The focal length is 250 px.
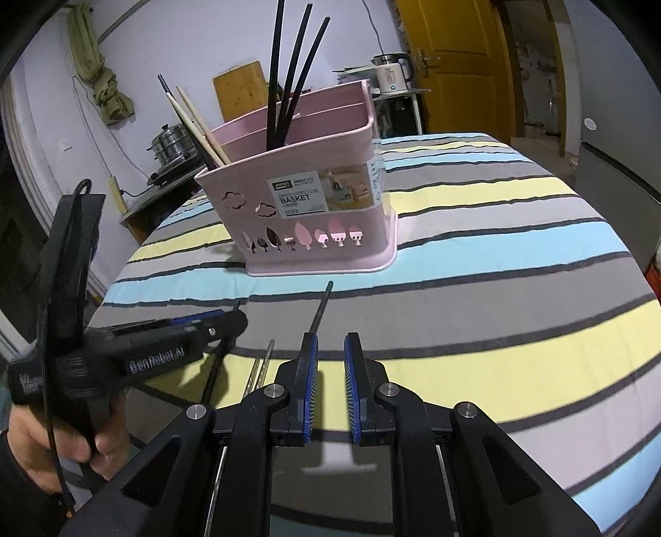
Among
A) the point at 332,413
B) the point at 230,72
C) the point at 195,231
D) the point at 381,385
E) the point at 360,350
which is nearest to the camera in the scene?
the point at 381,385

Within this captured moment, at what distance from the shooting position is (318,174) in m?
0.155

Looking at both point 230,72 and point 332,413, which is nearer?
point 332,413

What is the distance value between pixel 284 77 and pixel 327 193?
5.196 ft

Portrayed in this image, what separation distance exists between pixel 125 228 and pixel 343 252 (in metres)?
1.473

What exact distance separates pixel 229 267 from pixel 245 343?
0.358 feet

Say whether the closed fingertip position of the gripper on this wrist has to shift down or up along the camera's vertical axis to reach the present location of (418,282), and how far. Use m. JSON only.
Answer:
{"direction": "up", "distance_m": 0.032}

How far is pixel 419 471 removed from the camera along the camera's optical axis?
0.045m

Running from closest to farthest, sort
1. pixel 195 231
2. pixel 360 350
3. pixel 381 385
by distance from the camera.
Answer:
pixel 381 385, pixel 360 350, pixel 195 231

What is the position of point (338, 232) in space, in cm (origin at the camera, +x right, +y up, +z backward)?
(0.7, 3.3, -18.8)

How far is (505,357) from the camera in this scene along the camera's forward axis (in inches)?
4.62

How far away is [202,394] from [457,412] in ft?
0.553

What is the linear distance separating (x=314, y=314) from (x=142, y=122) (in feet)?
6.050

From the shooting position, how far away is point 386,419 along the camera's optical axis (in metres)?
0.068

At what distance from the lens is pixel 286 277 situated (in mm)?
222

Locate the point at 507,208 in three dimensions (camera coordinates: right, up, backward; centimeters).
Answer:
(17.7, 6.8, -20.0)

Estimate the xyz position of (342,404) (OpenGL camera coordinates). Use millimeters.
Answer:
(8, -72, -132)

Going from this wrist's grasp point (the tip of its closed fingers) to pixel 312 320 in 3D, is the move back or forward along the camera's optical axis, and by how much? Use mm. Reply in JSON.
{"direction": "forward", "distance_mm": 52}

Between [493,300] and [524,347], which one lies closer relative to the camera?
[524,347]

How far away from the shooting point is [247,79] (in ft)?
3.684

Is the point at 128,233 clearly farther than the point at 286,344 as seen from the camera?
Yes

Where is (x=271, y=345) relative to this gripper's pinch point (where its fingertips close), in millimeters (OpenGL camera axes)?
(-42, -12, -46)

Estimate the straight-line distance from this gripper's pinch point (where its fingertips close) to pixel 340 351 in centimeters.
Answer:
3.1

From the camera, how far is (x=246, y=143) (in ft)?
0.627

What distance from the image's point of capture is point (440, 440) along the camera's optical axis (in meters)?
0.063

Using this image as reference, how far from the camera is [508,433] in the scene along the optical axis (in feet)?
0.287

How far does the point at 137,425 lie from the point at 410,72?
1.584 m
